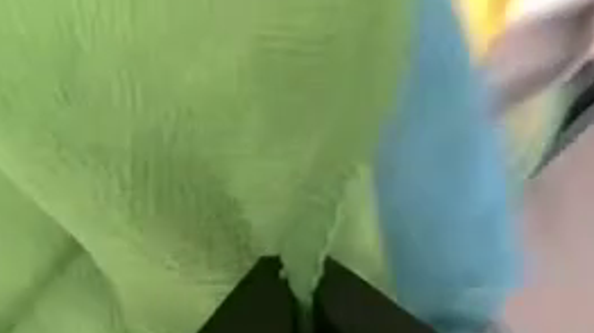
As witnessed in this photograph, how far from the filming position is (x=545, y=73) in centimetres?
21.1

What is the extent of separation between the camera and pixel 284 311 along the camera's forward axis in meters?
0.085

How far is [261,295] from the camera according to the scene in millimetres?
89

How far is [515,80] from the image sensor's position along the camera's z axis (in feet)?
0.686

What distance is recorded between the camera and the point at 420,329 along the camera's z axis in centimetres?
8.0

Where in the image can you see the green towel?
(12, 39)
